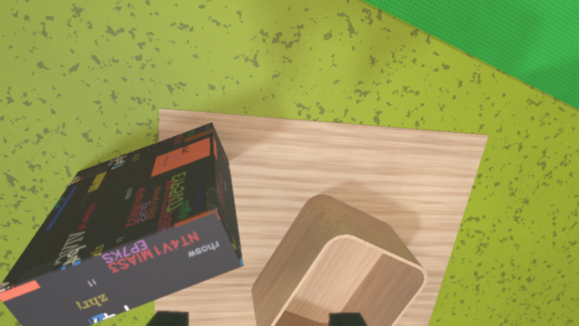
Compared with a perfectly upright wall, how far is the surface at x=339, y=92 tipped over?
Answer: 90°
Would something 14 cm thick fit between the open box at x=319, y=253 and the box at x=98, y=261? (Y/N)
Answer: N
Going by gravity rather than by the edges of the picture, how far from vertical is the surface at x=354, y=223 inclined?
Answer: 0°
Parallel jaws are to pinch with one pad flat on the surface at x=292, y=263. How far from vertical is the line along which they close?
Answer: 90°
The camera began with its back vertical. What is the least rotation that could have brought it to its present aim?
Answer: 65°
